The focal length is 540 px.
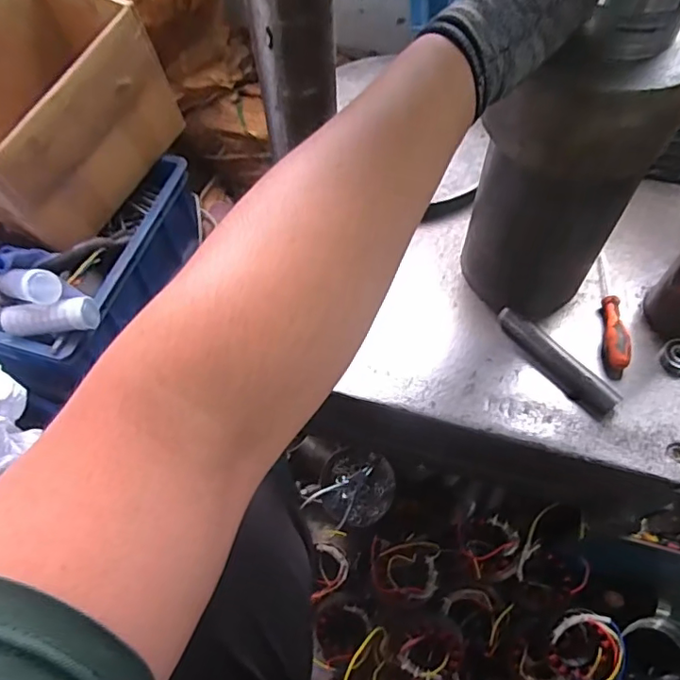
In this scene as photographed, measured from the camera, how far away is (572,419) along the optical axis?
511 mm

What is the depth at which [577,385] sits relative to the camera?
0.52 meters

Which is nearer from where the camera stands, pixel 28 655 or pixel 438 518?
pixel 28 655

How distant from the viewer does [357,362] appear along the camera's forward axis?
0.55m

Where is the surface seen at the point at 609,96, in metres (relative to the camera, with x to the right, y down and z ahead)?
(0.169, -0.148, 0.362)

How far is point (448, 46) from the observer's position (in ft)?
1.02

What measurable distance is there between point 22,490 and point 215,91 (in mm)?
997

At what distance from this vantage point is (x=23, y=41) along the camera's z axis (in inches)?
36.30

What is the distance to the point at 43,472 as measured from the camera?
7.58 inches

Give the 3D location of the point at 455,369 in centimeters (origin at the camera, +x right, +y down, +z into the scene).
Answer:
(11.6, 3.3, 54.5)

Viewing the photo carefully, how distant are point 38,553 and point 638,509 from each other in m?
0.56

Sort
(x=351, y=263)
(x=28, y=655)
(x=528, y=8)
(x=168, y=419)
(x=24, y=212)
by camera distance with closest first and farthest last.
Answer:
(x=28, y=655), (x=168, y=419), (x=351, y=263), (x=528, y=8), (x=24, y=212)

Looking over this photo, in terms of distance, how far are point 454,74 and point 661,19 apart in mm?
161

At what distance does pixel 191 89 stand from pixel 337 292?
36.64 inches

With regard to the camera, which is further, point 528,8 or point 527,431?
point 527,431

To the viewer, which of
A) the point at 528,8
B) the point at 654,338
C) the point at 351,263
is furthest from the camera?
the point at 654,338

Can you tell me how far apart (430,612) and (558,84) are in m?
0.61

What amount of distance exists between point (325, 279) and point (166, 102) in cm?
82.0

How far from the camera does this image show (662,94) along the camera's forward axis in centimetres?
36.3

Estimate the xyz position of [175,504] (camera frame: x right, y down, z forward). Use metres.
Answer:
(-0.062, 0.063, 0.200)

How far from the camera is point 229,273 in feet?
0.74

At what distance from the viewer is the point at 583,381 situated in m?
0.51

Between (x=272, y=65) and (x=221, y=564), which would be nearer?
(x=221, y=564)
